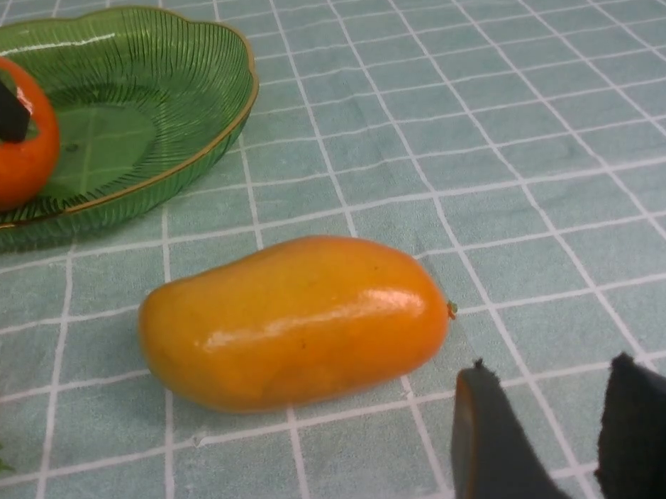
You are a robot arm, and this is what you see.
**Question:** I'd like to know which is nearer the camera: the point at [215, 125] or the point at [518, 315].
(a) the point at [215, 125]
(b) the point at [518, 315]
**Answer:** b

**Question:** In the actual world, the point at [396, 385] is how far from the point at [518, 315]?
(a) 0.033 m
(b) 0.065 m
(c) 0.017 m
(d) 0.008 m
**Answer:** b

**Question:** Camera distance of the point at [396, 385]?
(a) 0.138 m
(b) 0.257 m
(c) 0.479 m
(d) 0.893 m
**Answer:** b

